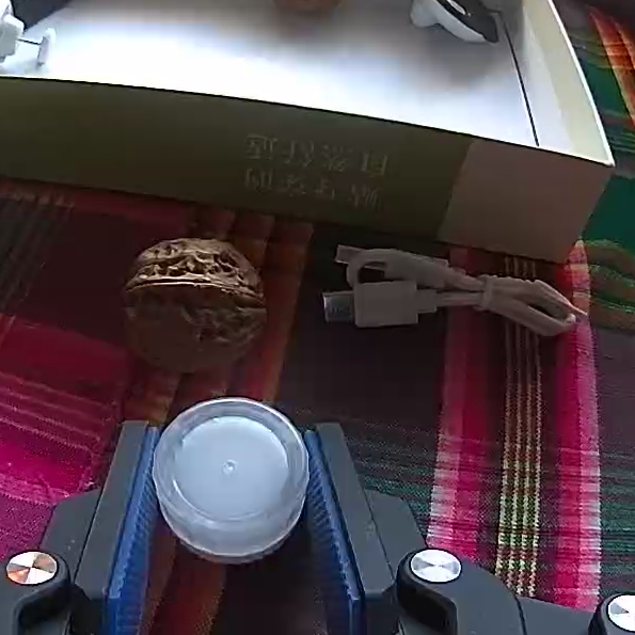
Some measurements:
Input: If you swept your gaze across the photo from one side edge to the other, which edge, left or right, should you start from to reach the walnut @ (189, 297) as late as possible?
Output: right
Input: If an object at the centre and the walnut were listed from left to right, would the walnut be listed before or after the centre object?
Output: before
